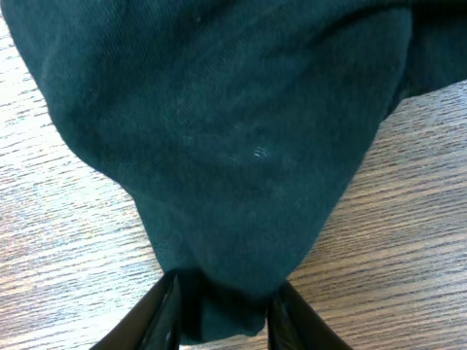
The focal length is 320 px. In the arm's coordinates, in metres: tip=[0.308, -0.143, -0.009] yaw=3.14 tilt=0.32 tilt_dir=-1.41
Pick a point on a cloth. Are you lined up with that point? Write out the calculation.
Cloth: pixel (222, 98)
Going straight down, the gripper lands at: (222, 286)
Offset right in the image ≈ 0.000 m
Offset up in the image ≈ 0.054 m
Image right, in the arm's axes = (cos(yaw), sin(yaw)) = (cos(3.14), sin(3.14)) = (-1.000, 0.002)
Image up, in the arm's axes = (-sin(yaw), cos(yaw)) = (-0.002, -1.000)
Move = offset right × image right + offset up × image up = 0.000 × (-1.000, 0.002) + 0.054 × (-0.002, -1.000) = (0.000, -0.054) m
New position = tip + move = (0.308, -0.143) + (0.000, -0.054) = (0.308, -0.197) m
Length of the move = √(0.000² + (-0.054)²) = 0.054 m
Lined up (within 0.02 m)? 0.054 ≥ 0.02, so no
